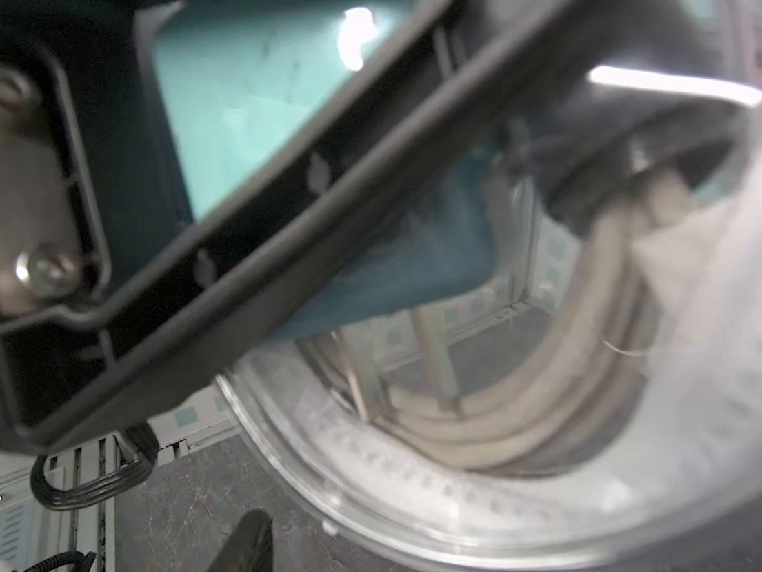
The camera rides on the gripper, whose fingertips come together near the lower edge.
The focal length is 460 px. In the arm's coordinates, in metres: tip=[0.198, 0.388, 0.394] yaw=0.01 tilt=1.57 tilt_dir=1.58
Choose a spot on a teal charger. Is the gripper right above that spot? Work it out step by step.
Teal charger: pixel (252, 94)
Spot straight below the gripper: (360, 545)
Error right in the picture ~ -0.007 m
Error up in the picture ~ -0.005 m, ignoring height (the point only appears above the landing spot because of the viewpoint)
Picture right, in the arm's axes = (cos(yaw), sin(yaw)) = (cos(0.01), sin(0.01)) = (1.000, 0.010)
Picture up, in the arm's axes = (-sin(yaw), cos(yaw)) = (-0.010, 1.000)
Move = error right * picture right + error up * picture up = -0.007 * (1.000, 0.010) + (-0.005) * (-0.010, 1.000) = (-0.007, -0.005) m
Target = tip + move = (0.198, 0.388) + (-0.007, -0.005) = (0.191, 0.383) m
Distance to move = sqrt((-0.007)**2 + (-0.005)**2) = 0.009 m
Lined up (within 0.02 m)? 0.009 < 0.02, so yes
